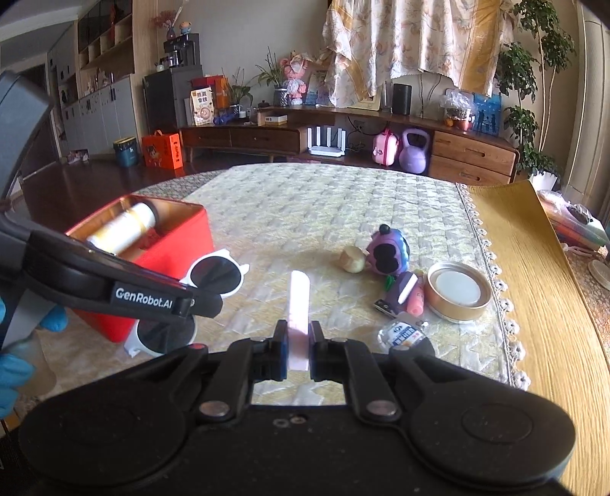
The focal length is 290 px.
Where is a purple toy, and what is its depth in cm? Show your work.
Position in the image: (388, 250)
Edges: (387, 275), (389, 226)
Size in the image = √((389 − 387)² + (275 − 226)²) = 49 px
Real size ≈ 5.0 cm
Depth = focal length × real size / size in the image = 290 × 5.0 / 49 = 29.6 cm
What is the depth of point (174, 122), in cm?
207.5
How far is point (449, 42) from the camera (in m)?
1.094
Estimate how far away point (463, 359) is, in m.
0.213
